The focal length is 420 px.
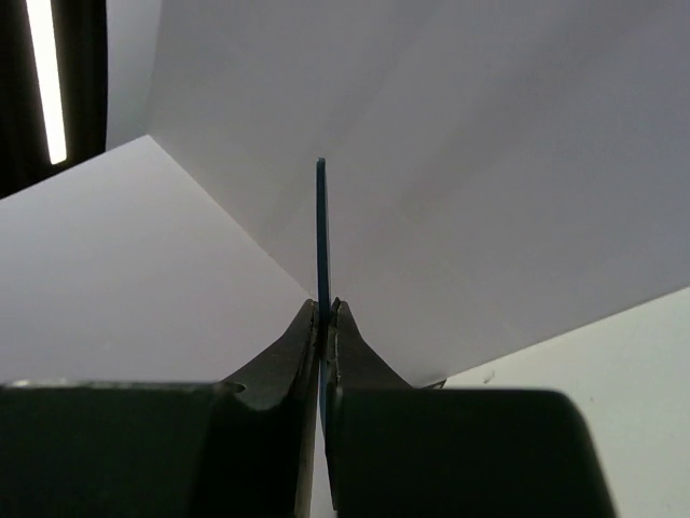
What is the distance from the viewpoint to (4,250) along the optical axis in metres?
0.80

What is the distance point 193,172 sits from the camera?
41.68 inches

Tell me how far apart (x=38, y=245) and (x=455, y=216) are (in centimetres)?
80.8

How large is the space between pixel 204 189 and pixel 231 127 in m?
0.24

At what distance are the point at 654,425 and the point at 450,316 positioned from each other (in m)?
0.44

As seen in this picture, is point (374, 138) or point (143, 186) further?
point (143, 186)

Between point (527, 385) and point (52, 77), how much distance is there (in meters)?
2.52

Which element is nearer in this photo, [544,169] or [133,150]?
[544,169]

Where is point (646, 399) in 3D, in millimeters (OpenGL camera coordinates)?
(336, -150, -465)

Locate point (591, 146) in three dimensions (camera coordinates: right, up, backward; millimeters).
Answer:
(317, 154, -539)

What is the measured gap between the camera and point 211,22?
772 millimetres

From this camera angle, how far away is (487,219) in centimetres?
68.2

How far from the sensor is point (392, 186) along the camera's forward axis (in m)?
0.75

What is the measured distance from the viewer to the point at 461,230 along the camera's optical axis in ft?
2.36

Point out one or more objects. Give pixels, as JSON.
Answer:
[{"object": "blue utensil", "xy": [320, 232]}]

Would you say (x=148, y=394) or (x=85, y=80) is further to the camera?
(x=85, y=80)

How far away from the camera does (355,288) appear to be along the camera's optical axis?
97.0 cm

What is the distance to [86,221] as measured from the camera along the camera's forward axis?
898 millimetres
